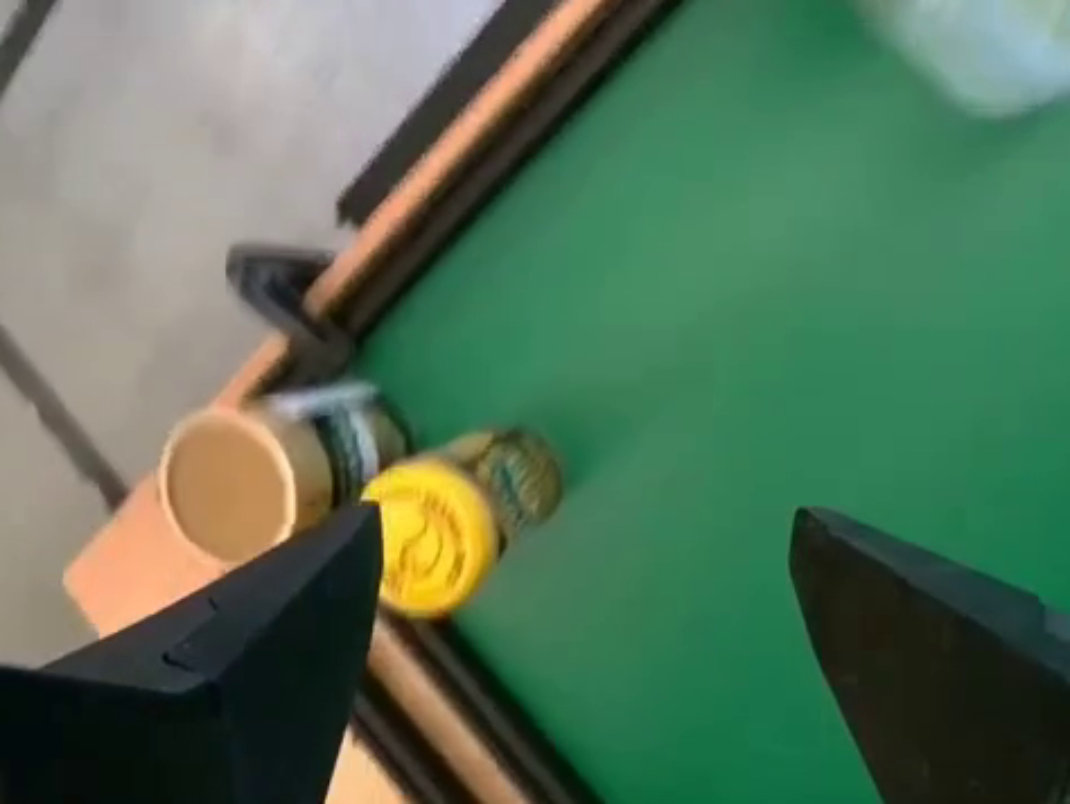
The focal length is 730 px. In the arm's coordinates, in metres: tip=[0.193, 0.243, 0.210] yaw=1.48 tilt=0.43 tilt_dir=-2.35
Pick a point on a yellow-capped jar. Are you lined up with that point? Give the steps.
Yellow-capped jar: at (430, 531)
Spot straight below the gripper: (695, 418)
Offset right in the image ≈ -0.072 m
Offset up in the image ≈ -0.029 m
Image right, in the arm's axes = (cos(yaw), sin(yaw)) = (cos(1.48), sin(1.48)) = (0.091, 0.996)
Image up, in the arm's axes = (-sin(yaw), cos(yaw)) = (-0.996, 0.091)
Move = offset right * image right + offset up * image up = -0.072 * (0.091, 0.996) + (-0.029) * (-0.996, 0.091) = (0.022, -0.074) m
New position = tip + move = (0.193, 0.243) + (0.022, -0.074) = (0.215, 0.169) m
Length of the move = sqrt(0.022^2 + (-0.074)^2) = 0.077 m
Lined up (within 0.02 m)? 0.077 >= 0.02, so no
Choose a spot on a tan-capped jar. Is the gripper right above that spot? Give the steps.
Tan-capped jar: at (238, 479)
Spot straight below the gripper: (695, 418)
Offset right in the image ≈ -0.141 m
Offset up in the image ≈ -0.015 m
Image right, in the arm's axes = (cos(yaw), sin(yaw)) = (cos(1.48), sin(1.48)) = (0.091, 0.996)
Image up, in the arm's axes = (-sin(yaw), cos(yaw)) = (-0.996, 0.091)
Move = offset right * image right + offset up * image up = -0.141 * (0.091, 0.996) + (-0.015) * (-0.996, 0.091) = (0.002, -0.142) m
New position = tip + move = (0.193, 0.243) + (0.002, -0.142) = (0.195, 0.101) m
Length of the move = sqrt(0.002^2 + (-0.142)^2) = 0.142 m
Lined up (within 0.02 m)? 0.142 >= 0.02, so no
